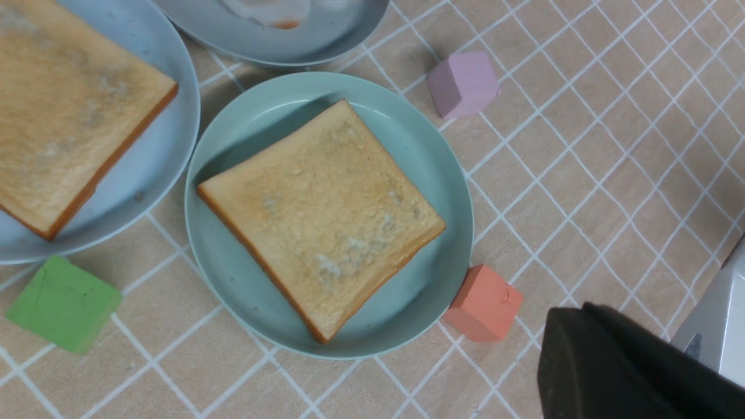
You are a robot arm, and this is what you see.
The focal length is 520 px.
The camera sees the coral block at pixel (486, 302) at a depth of 33.7 centimetres.
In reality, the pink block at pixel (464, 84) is 5.0 centimetres wide.
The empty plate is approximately 18.9 centimetres in width.
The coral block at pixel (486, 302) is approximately 4.1 centimetres in width.
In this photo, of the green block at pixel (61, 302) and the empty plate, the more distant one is the empty plate.
